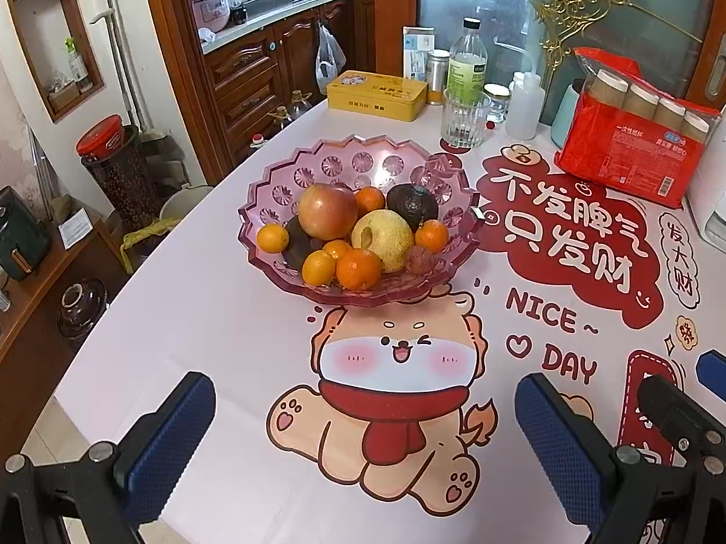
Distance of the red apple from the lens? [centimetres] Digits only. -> 37
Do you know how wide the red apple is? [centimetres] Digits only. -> 7
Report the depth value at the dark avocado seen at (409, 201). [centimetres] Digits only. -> 40
